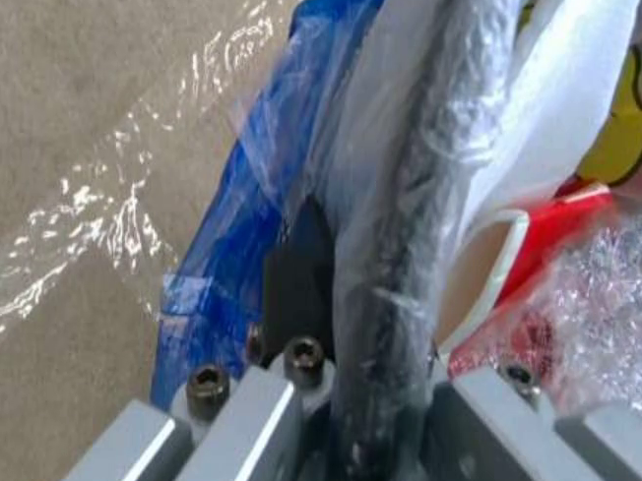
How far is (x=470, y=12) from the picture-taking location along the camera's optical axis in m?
0.082

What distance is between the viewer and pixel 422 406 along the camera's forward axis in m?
0.090

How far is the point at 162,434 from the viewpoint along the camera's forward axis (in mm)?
78

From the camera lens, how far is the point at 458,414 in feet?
0.283

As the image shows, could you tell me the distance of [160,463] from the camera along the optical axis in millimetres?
76

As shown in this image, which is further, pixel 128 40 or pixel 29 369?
pixel 128 40

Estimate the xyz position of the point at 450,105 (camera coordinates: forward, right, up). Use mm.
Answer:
(82, 22, 17)

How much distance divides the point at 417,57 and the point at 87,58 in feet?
1.211

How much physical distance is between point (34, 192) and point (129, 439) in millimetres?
329

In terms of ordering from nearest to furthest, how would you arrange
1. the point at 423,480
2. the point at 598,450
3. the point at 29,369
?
the point at 598,450, the point at 423,480, the point at 29,369

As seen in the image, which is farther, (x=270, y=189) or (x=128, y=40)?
(x=128, y=40)

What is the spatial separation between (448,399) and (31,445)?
33.0cm

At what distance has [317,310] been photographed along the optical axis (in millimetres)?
110

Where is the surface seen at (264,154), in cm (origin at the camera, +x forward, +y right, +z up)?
(14.2, -1.7, 1.9)

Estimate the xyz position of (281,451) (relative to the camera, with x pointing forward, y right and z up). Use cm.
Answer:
(8.2, -0.7, -2.7)

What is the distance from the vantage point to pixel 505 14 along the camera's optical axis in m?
0.084

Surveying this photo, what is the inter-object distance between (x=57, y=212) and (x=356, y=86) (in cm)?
31.4

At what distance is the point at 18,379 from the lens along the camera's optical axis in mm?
318

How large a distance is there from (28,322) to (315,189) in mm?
292

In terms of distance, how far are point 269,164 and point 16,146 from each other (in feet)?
0.973

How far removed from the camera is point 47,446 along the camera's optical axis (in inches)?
12.62

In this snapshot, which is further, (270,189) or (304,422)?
(270,189)

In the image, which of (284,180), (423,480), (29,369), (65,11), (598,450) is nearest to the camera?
(598,450)
